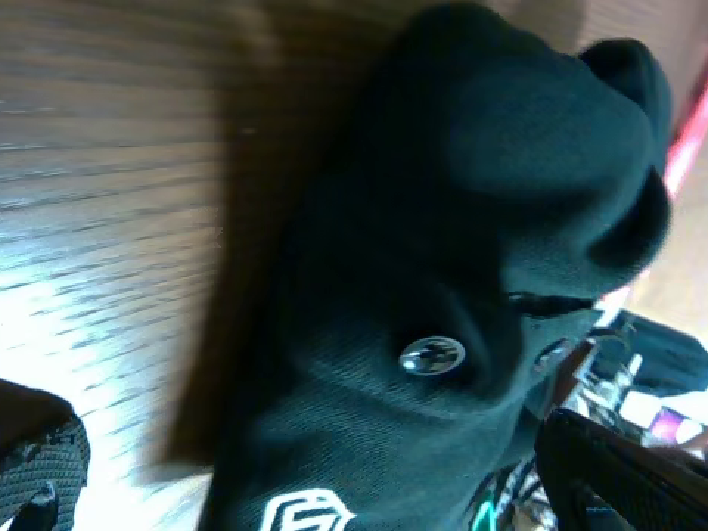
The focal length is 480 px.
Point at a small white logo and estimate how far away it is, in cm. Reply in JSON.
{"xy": [310, 509], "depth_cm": 11.5}
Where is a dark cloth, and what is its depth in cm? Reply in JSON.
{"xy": [483, 214], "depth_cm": 10.3}
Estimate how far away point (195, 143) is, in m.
0.092
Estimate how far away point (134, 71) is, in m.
0.079
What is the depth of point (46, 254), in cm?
7.9
